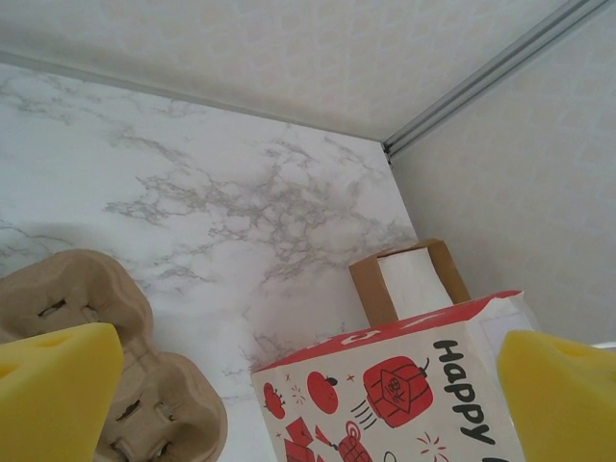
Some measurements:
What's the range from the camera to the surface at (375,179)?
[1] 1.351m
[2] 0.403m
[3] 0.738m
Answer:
[3] 0.738m
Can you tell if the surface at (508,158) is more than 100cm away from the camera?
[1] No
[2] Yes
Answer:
[1] No
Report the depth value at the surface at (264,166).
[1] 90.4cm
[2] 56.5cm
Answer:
[2] 56.5cm
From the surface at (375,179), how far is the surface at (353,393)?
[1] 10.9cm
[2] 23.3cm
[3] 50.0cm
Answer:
[3] 50.0cm
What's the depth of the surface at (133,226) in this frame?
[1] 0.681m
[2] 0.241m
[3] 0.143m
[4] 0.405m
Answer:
[4] 0.405m
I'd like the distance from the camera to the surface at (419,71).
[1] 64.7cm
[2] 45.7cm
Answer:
[1] 64.7cm
